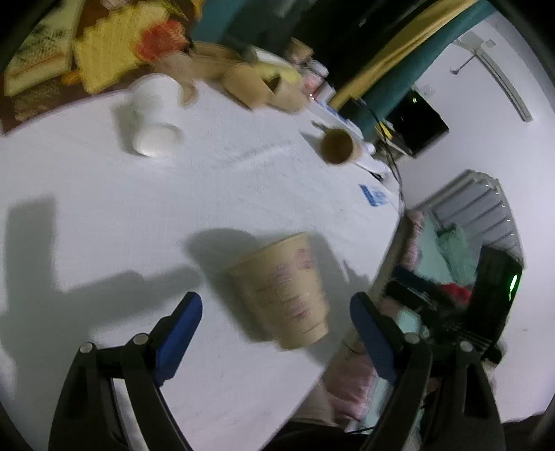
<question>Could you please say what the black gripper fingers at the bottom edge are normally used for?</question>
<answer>Grasping and holding objects</answer>
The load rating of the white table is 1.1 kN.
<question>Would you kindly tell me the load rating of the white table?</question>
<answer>The load rating of the white table is 1.1 kN.</answer>
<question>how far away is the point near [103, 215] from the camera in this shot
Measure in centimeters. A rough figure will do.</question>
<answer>Relative to the camera, the point near [103, 215] sits at a depth of 15 cm.</answer>
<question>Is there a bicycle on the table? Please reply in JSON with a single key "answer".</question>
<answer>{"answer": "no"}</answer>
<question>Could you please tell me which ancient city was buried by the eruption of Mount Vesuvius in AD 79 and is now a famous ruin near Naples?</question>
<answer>The city was Pompeii.</answer>
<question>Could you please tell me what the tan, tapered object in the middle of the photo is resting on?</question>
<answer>The white table</answer>
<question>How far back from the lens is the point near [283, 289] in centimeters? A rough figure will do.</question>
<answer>From the viewpoint of this photo, the point near [283, 289] is 14 cm away.</answer>
